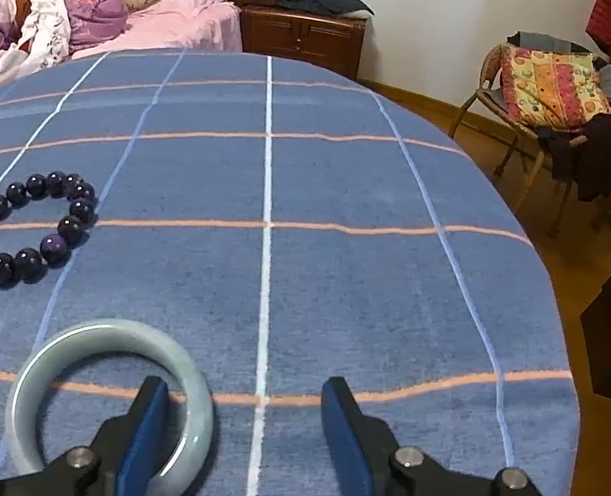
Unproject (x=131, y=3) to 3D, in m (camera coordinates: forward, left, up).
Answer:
(1.212, 0.667, 1.070)

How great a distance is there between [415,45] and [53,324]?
2.078 meters

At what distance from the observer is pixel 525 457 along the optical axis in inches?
4.15

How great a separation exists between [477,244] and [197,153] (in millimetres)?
172

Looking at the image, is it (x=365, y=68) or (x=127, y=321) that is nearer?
(x=127, y=321)

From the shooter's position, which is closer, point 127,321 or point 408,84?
point 127,321

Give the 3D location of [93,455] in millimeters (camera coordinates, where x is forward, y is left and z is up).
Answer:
(63, 46, -46)

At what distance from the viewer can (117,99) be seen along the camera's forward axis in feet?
0.875

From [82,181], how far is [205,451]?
0.158 meters

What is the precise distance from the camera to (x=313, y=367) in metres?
0.130

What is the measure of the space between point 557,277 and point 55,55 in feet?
5.687

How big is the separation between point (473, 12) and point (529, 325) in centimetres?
203.0

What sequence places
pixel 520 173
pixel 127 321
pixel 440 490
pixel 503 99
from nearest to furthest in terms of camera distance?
1. pixel 440 490
2. pixel 127 321
3. pixel 503 99
4. pixel 520 173

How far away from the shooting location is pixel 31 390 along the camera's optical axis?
0.096 metres

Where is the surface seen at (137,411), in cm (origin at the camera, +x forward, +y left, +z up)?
(8.5, 4.4, -4.3)

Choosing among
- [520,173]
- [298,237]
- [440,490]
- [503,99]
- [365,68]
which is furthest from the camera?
[365,68]

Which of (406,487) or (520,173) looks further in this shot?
(520,173)

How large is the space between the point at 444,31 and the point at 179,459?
2117 mm

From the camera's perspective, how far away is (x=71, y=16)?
81.6cm

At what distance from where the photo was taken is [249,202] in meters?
0.193

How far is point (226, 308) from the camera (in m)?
0.145

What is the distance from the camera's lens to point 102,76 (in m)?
0.298

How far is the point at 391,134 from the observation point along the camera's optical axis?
25.9 centimetres
